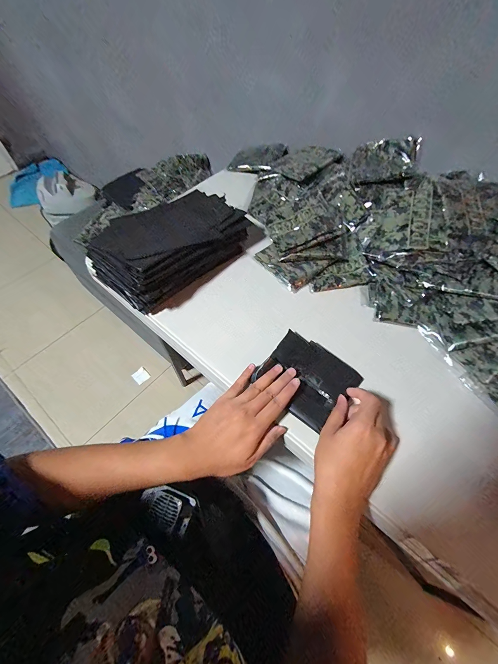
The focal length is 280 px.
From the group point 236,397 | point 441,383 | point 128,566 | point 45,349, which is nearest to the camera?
point 128,566

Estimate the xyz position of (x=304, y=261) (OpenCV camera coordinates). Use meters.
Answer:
(0.111, -0.142, 0.554)

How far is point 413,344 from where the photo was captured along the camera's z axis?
484 millimetres

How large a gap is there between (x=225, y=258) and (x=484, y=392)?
49.7 cm

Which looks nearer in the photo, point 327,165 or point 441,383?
point 441,383

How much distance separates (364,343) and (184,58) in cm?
105.4

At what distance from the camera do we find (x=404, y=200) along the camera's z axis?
1.666ft

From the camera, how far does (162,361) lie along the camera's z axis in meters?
1.398

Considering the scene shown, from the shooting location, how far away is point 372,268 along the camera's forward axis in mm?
547

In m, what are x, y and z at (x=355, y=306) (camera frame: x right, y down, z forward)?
(0.204, -0.048, 0.527)

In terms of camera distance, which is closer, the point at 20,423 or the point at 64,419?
the point at 20,423

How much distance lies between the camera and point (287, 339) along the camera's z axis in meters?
0.458

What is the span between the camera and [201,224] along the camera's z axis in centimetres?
52.4

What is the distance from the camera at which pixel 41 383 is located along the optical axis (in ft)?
4.446

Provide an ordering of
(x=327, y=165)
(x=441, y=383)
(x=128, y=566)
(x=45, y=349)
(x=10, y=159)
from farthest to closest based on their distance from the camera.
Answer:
1. (x=10, y=159)
2. (x=45, y=349)
3. (x=327, y=165)
4. (x=441, y=383)
5. (x=128, y=566)

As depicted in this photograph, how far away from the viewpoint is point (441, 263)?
0.480 metres

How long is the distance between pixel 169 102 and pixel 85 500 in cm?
132.2

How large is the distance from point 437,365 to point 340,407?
0.207m

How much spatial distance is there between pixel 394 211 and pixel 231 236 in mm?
306

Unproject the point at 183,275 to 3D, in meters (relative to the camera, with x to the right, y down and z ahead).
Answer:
(-0.117, -0.100, 0.493)

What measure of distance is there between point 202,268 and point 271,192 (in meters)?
0.280

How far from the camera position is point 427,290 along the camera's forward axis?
499mm
